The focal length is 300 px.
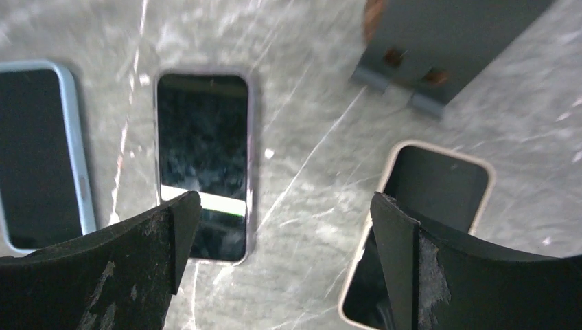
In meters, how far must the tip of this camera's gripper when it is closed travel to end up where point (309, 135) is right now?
0.089

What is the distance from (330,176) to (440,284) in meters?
0.155

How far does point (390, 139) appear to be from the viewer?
22.3 cm

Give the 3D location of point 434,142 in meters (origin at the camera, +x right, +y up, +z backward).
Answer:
(0.102, 0.016, -0.221)

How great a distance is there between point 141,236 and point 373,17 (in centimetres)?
19.4

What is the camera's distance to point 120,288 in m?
0.083

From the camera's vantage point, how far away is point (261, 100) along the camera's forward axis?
0.226m

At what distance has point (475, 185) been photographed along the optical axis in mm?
211

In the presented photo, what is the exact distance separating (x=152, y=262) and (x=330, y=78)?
0.170 meters

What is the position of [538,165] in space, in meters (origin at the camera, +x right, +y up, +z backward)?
(0.179, -0.001, -0.217)

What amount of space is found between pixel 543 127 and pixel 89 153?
13.79 inches

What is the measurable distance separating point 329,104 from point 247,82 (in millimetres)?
62

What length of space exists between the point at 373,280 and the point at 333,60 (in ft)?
0.560

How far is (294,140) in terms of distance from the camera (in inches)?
8.98

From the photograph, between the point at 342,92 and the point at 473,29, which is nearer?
the point at 473,29

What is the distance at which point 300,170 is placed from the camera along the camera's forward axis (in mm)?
231

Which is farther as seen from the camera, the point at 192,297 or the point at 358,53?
the point at 192,297

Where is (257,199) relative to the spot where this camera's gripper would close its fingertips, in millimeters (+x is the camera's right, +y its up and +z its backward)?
(-26, -10, -88)

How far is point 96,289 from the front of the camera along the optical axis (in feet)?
0.241

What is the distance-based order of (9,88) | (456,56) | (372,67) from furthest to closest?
(9,88) > (372,67) > (456,56)

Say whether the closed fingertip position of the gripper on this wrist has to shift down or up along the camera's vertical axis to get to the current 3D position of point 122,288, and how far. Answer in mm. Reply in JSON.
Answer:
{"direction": "down", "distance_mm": 17}

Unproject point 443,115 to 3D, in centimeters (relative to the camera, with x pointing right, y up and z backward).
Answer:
(10.1, 3.3, -20.5)

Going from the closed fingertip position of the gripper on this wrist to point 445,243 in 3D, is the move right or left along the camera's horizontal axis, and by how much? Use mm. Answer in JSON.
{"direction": "right", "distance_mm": 47}

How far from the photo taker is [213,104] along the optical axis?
21.9cm

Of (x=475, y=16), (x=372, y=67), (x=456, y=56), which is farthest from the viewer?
(x=372, y=67)

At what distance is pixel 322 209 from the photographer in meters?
0.234

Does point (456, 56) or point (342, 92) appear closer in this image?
point (456, 56)
